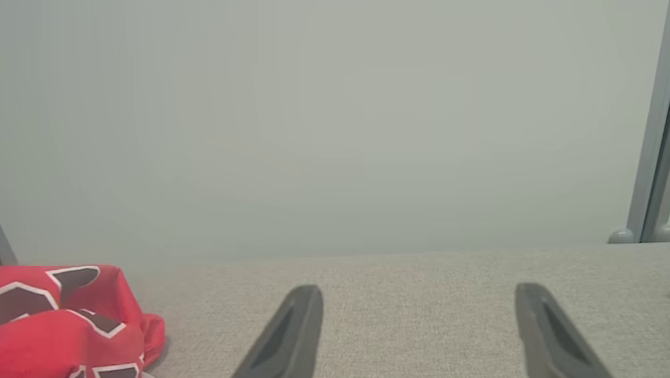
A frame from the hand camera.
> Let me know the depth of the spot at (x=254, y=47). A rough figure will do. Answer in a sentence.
It's about 68 cm away.
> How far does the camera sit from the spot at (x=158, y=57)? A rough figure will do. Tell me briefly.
Roughly 69 cm.
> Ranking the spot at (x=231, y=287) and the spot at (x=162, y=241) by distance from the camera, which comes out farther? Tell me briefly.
The spot at (x=162, y=241), by depth.
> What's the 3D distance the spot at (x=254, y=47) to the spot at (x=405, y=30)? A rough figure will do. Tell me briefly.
~19 cm
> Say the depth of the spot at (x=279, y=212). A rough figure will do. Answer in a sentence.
Its depth is about 75 cm.
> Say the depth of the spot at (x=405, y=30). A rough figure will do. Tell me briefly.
Roughly 65 cm from the viewpoint.
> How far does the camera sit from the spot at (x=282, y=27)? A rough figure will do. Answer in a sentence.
The camera is 66 cm from the spot at (x=282, y=27).
